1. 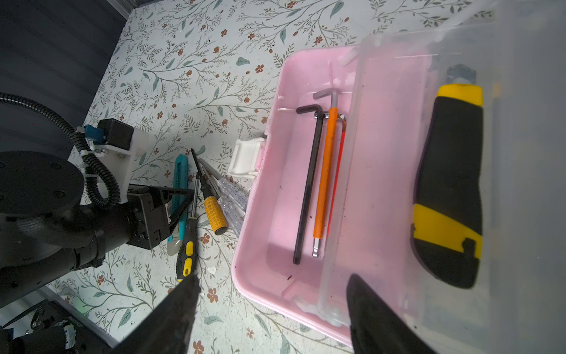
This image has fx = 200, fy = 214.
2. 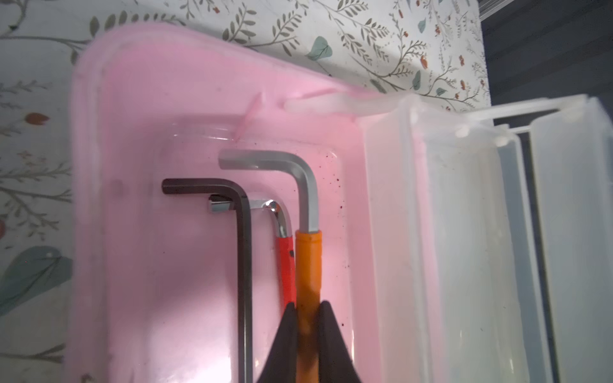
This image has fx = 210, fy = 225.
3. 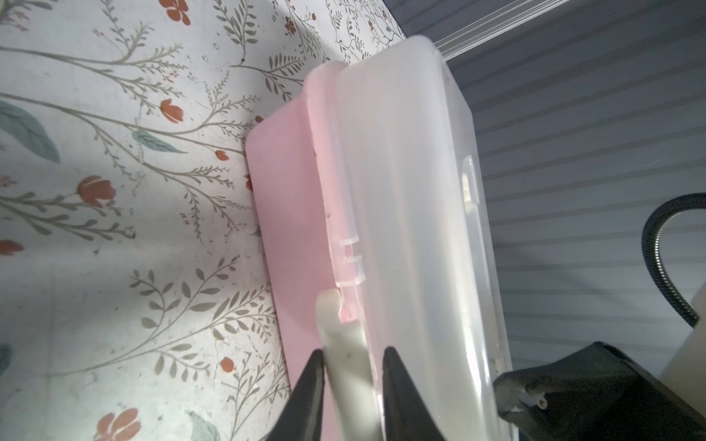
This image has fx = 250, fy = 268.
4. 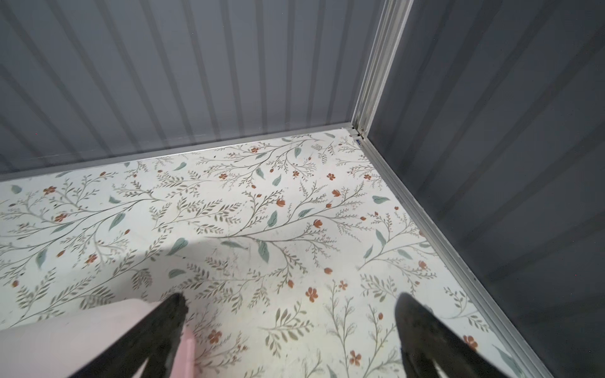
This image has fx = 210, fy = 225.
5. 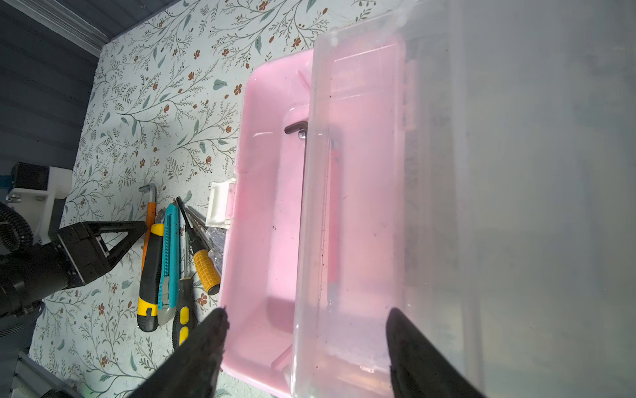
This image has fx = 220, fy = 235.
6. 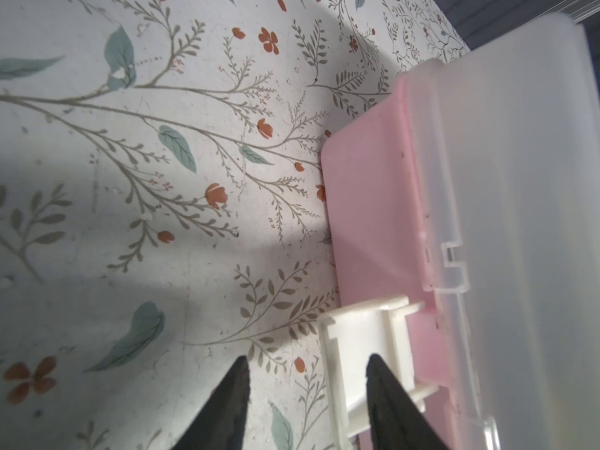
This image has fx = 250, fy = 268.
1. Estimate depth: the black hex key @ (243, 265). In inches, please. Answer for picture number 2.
4.9 inches
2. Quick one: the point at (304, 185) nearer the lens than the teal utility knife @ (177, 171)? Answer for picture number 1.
yes
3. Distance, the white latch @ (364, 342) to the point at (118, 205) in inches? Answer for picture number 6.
4.7 inches
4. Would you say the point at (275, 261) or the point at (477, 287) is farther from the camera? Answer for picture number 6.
the point at (275, 261)
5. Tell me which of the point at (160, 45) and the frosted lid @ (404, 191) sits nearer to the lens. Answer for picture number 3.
the frosted lid @ (404, 191)
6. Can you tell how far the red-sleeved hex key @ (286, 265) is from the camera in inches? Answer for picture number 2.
5.6 inches
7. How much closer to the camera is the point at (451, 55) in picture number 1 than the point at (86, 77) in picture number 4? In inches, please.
7.1 inches
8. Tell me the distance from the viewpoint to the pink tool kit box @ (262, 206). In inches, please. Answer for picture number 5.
9.8 inches
